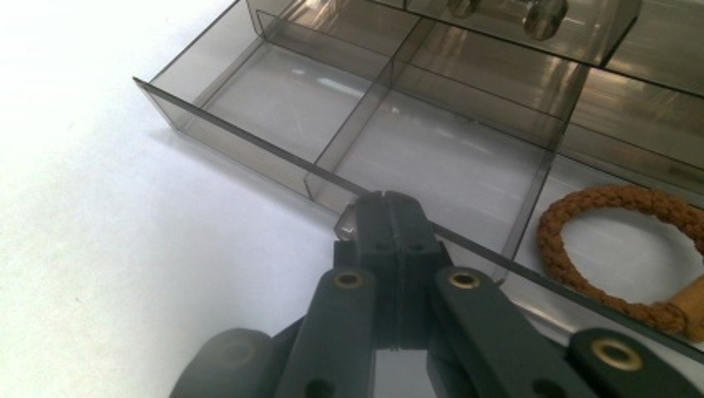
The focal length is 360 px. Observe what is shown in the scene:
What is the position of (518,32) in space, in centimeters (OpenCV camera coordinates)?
(5.5, -5.5, 11.8)

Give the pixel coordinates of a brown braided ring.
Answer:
[620,249]

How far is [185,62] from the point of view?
0.597 ft

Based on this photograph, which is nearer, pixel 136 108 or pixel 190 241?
pixel 190 241

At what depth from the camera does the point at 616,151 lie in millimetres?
137

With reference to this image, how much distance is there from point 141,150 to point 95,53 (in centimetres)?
7.7

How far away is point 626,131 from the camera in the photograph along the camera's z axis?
13.4 cm

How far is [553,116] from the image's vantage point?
0.142 meters

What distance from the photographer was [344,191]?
10.6 cm

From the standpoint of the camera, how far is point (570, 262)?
0.386ft

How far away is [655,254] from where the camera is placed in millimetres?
124

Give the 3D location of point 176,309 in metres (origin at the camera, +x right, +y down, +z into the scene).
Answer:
(-0.060, 0.038, 0.124)

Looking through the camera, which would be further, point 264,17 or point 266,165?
point 264,17

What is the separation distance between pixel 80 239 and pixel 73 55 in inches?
4.45

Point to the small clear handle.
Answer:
(347, 221)

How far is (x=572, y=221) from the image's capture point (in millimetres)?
132

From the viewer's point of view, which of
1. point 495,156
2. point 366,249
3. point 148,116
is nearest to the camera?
point 366,249

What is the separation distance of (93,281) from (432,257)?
0.125 metres

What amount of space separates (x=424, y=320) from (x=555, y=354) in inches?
1.12
